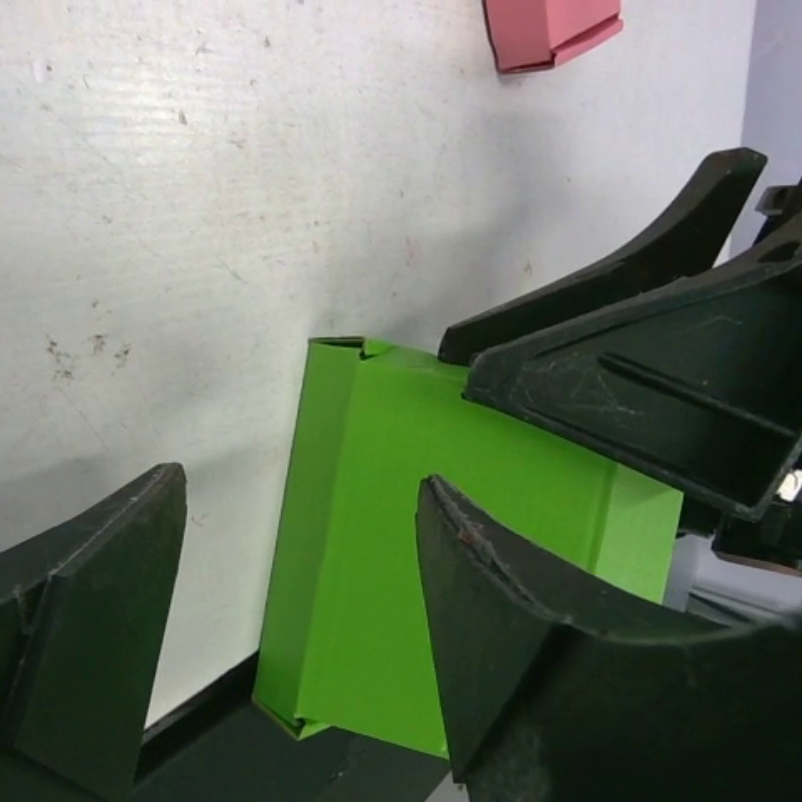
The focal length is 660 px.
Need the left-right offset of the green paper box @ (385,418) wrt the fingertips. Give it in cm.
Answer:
2.4 centimeters right.
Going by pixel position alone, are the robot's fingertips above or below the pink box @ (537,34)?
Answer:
Below.
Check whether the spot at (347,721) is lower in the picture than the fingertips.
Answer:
Yes.
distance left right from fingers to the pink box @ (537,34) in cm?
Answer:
8.8 centimeters right.
